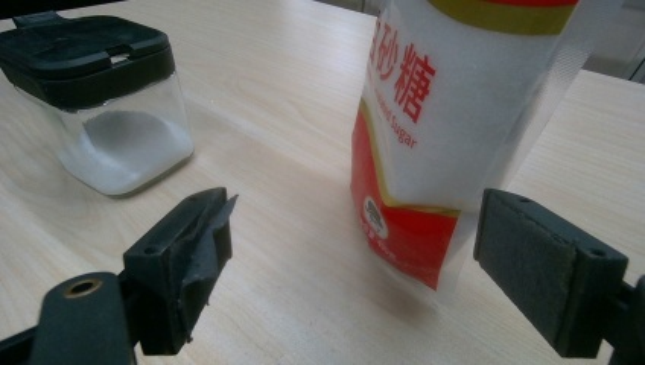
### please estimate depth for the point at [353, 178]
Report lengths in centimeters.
~19.5 cm

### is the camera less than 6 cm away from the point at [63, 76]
nope

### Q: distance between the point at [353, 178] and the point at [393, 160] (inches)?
~2.3 in

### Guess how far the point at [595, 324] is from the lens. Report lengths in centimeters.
~6.4 cm

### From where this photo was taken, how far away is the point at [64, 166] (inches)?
~9.4 in

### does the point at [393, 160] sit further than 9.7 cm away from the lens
yep

